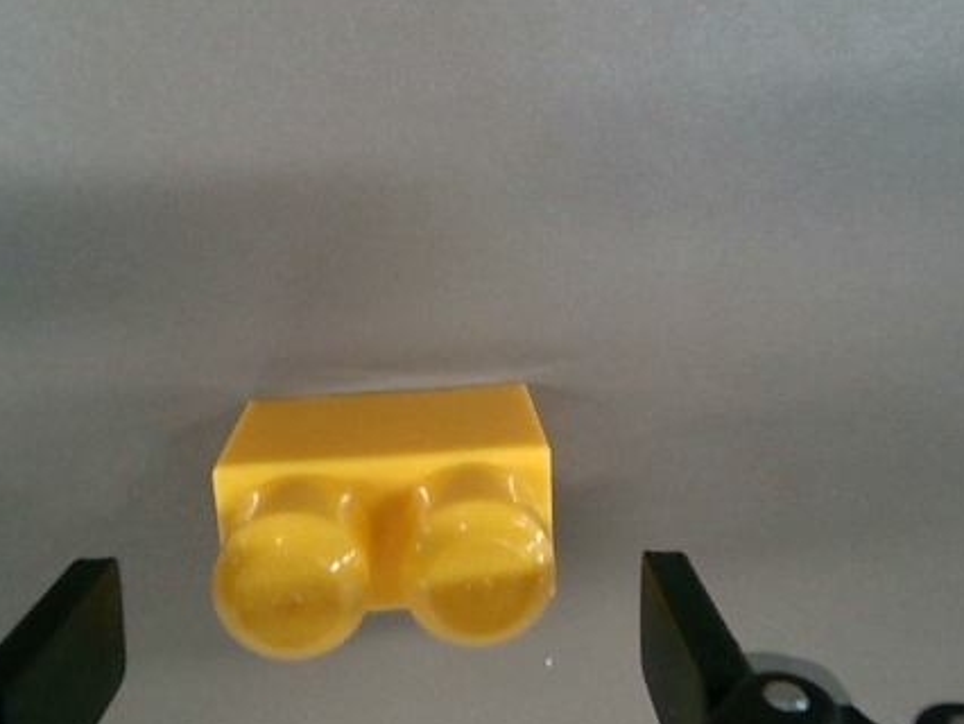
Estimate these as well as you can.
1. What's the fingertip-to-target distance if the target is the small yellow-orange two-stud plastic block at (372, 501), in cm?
About 1.4 cm from the small yellow-orange two-stud plastic block at (372, 501).
